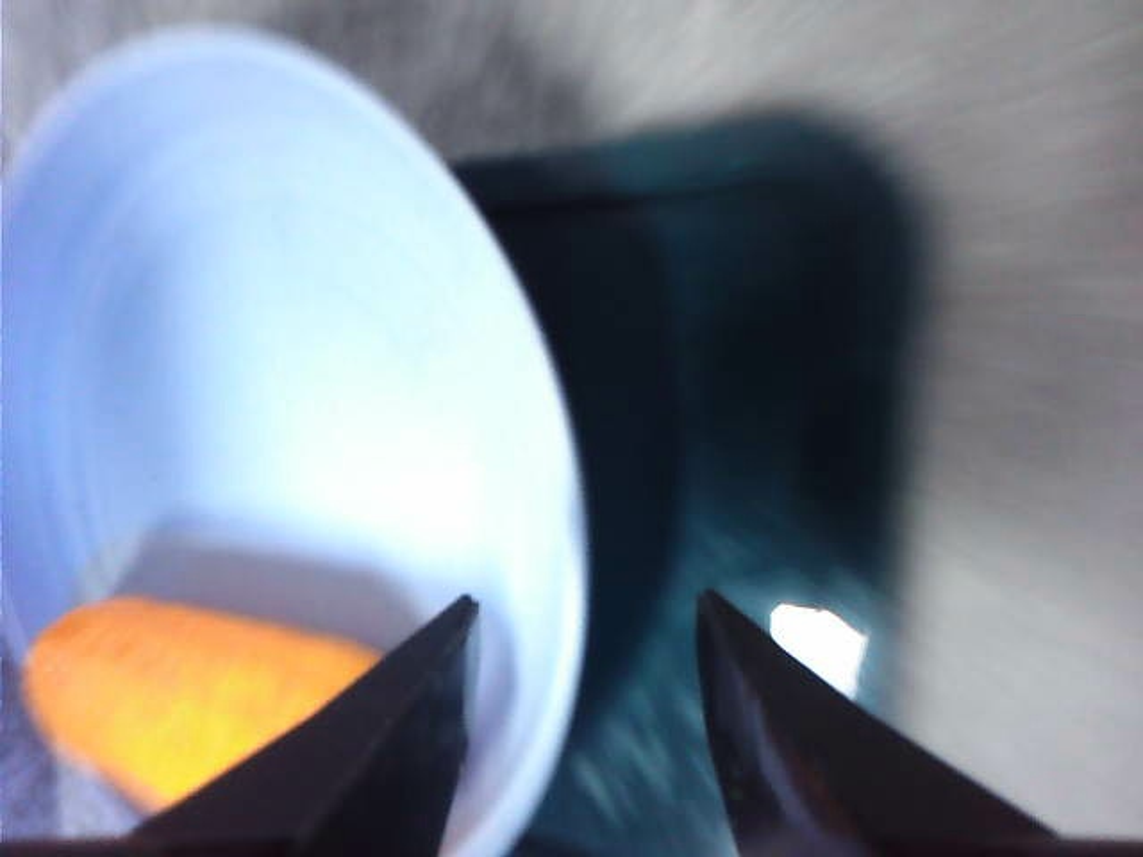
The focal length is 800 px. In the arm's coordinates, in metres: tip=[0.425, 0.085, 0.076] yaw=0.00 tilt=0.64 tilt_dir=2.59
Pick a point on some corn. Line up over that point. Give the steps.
Corn: pixel (177, 697)
Where the gripper would land: (709, 565)
Offset right in the picture ≈ -0.106 m
Offset up in the picture ≈ -0.035 m
Picture right, in the arm's axes = (cos(yaw), sin(yaw)) = (cos(0.00), sin(0.00)) = (1.000, 0.000)
Picture up, in the arm's axes = (-sin(yaw), cos(yaw)) = (0.000, 1.000)
Move = offset right * picture right + offset up * picture up = -0.106 * (1.000, 0.000) + (-0.035) * (0.000, 1.000) = (-0.106, -0.035) m
Goal = tip + move = (0.425, 0.085) + (-0.106, -0.035) = (0.319, 0.050) m
Length of the move = sqrt((-0.106)^2 + (-0.035)^2) = 0.112 m
Lined up already (within 0.02 m)? 0.112 >= 0.02, so no
